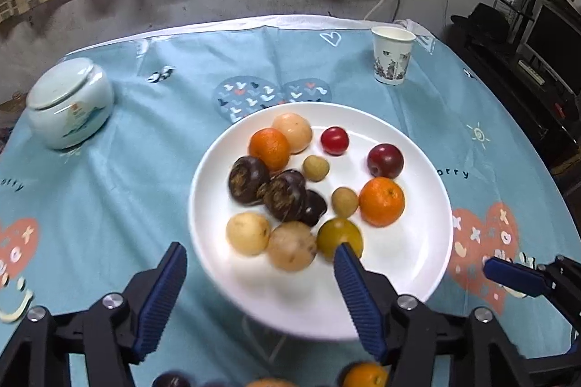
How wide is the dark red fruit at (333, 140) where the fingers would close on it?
About 0.031 m.
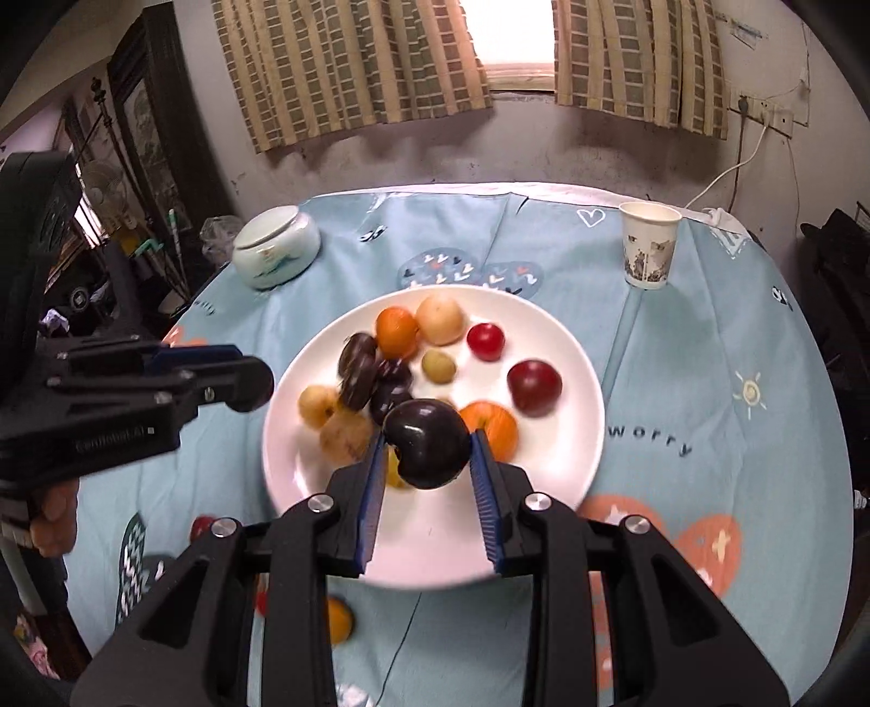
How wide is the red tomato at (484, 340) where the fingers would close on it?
About 0.032 m.
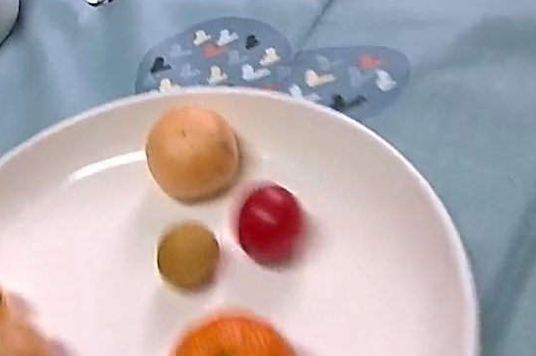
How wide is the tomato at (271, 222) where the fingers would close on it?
About 0.028 m.
